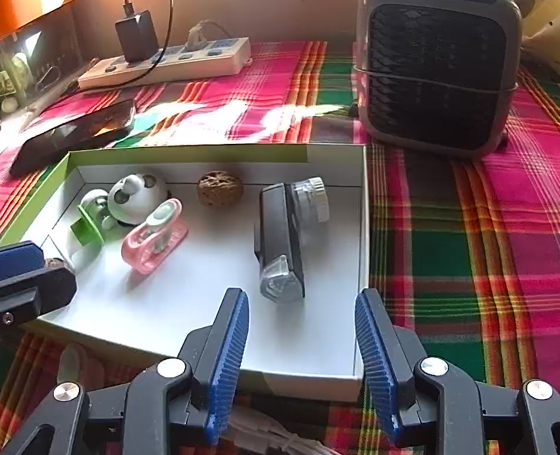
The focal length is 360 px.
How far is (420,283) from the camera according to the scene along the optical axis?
18.5 centimetres

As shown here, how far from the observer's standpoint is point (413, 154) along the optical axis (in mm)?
258

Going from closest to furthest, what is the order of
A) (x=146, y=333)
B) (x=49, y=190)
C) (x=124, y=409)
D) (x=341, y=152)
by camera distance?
1. (x=124, y=409)
2. (x=146, y=333)
3. (x=341, y=152)
4. (x=49, y=190)

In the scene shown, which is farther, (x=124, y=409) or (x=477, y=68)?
(x=477, y=68)

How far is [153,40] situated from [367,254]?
0.440 meters

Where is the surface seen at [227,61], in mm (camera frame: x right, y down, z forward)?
(-64, -195, 391)

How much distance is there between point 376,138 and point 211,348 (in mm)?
228

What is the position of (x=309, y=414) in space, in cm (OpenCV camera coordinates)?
(1.2, 8.4, 14.7)

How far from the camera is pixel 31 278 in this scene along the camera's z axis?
0.388 ft

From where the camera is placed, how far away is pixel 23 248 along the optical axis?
14.3cm

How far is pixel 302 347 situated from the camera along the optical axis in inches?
6.64

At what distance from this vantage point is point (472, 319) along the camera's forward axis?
16.4 cm

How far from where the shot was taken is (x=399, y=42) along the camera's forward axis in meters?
0.205

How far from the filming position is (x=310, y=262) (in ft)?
0.664

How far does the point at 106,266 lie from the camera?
21.8cm

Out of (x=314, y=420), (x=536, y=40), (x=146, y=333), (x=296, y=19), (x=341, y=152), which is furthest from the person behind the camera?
(x=296, y=19)

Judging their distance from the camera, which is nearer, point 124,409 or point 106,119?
point 124,409

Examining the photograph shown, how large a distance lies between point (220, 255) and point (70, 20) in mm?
610

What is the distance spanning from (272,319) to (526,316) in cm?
13.8

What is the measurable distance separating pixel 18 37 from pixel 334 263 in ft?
1.968

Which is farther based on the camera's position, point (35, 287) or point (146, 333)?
point (146, 333)

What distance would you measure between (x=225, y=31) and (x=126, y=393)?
1.696 feet

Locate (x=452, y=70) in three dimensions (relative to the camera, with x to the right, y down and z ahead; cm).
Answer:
(11.1, -10.1, 19.9)
